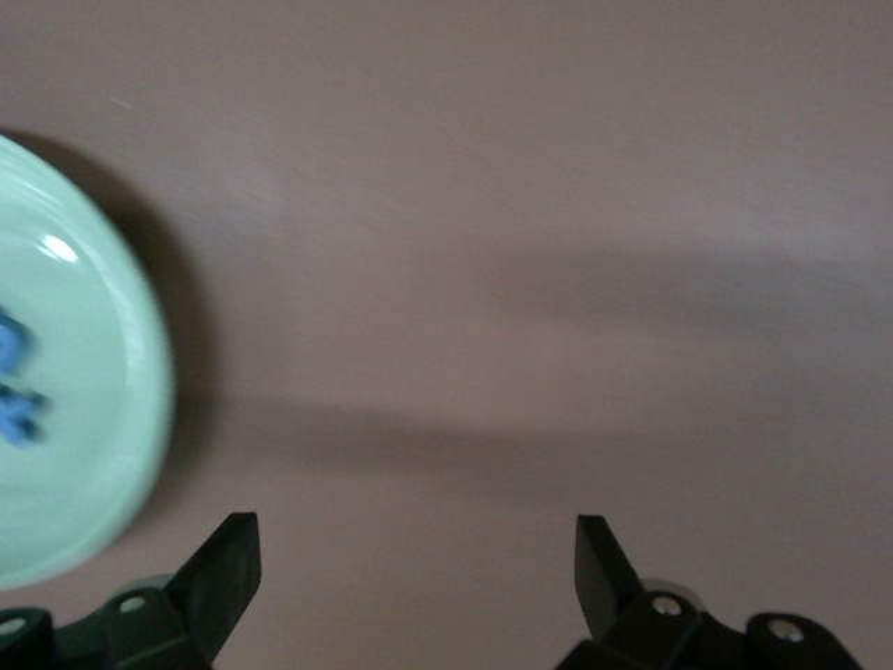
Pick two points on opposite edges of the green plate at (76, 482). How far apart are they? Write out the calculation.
Real size ≈ 15.3 cm
Edge pixels: (86, 198), (86, 559)
Apparent size = 559 − 198 = 361 px
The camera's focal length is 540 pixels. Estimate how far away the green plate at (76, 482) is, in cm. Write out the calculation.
Distance = focal length × real size ÷ apparent size = 540 × 15.3 ÷ 361 = 22.9 cm
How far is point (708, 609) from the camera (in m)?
0.248
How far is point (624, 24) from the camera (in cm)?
20.6
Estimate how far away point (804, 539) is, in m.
0.241
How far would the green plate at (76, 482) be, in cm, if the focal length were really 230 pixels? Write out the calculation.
Distance = focal length × real size ÷ apparent size = 230 × 15.3 ÷ 361 = 9.7 cm
